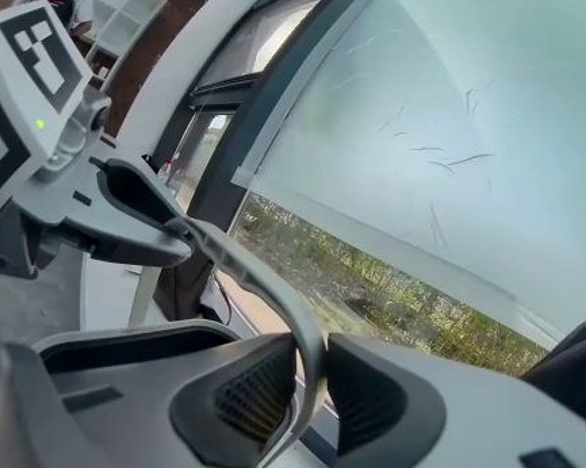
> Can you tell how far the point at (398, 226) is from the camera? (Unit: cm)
33.1 centimeters.
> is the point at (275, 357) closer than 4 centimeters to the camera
no
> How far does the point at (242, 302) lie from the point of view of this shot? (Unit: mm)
Somewhere near 549 millimeters.
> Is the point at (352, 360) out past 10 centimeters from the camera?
no
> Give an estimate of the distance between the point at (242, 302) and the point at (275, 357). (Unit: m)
It's about 0.499 meters.
